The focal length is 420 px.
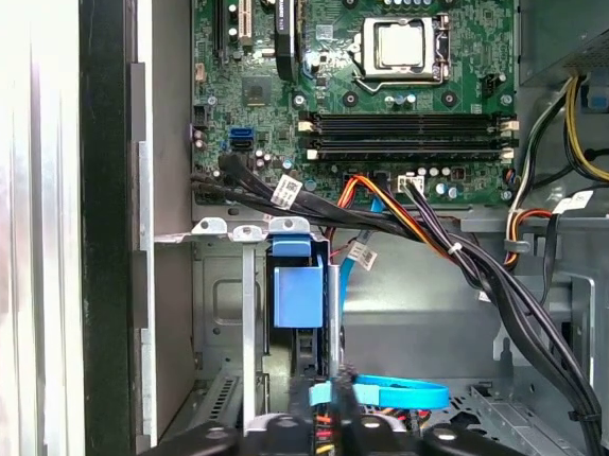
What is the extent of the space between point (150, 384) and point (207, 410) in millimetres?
106

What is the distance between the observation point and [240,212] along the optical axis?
1.076ft

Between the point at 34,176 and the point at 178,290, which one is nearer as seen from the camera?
the point at 178,290

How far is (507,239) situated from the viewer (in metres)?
0.305

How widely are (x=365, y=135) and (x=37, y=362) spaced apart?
322 mm

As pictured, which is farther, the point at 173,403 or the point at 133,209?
the point at 173,403

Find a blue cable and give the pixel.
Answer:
(407, 395)

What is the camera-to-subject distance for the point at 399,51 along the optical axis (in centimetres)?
31.5

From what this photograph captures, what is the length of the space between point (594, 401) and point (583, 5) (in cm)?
22.7

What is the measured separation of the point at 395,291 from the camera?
339 mm

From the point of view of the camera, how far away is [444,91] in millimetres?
319

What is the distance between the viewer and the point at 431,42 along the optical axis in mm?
315

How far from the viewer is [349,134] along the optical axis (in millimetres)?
309

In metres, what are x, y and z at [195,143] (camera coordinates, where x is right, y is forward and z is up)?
(-0.082, 0.313, 0.063)

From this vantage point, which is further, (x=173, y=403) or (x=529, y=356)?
(x=173, y=403)

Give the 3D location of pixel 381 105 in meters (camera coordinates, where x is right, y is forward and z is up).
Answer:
(0.058, 0.318, 0.093)

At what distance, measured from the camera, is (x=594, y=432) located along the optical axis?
0.203 m

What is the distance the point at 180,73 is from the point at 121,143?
0.147 meters
